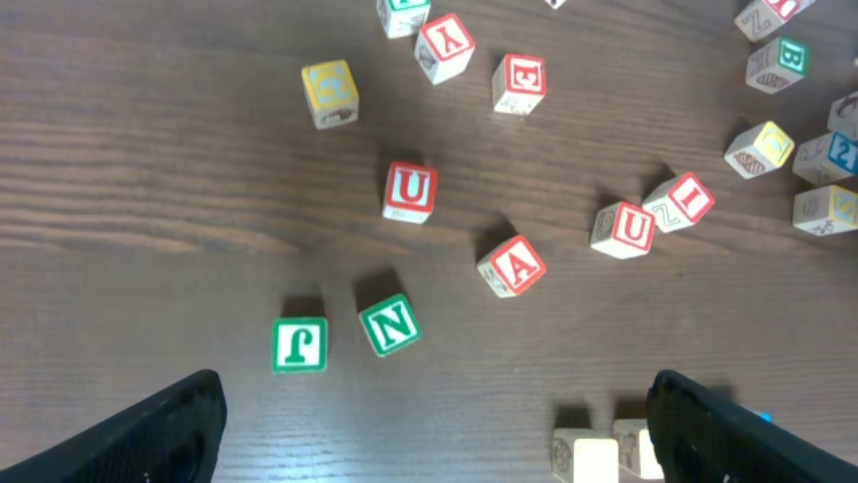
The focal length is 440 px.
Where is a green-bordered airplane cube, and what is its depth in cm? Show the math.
Position in the image: (299, 350)
Opposite edges: (272, 345), (326, 345)
Span in pixels = 326 − 272 = 54 px
Actual span ≈ 3.0 cm
Distance = focal length × actual span / span in pixels = 440 × 3.0 / 54 = 24.4 cm
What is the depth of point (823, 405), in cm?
34.6
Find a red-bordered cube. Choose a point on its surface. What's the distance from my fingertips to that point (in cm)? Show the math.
Where the fingertips would meet: at (427, 396), depth ≈ 9.5 cm
Red-bordered cube: at (511, 269), depth ≈ 28.4 cm
Ahead = object depth − fingertip depth = 28.4 − 9.5 = 18.9 cm
Right of the fingertips ≈ 5.3 cm
Down from the fingertips ≈ -1.6 cm
Total distance = √(ahead² + right² + down²) = √(18.9² + 5.3² + (-1.6)²) = 19.7 cm
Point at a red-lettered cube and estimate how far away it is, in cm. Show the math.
Position in the image: (412, 179)
Opposite edges: (406, 222), (415, 165)
Span in pixels = √((415 − 406)² + (222 − 165)²) = 58 px
Actual span ≈ 3.8 cm
Distance = focal length × actual span / span in pixels = 440 × 3.8 / 58 = 28.8 cm
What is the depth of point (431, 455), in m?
0.284
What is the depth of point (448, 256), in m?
0.310
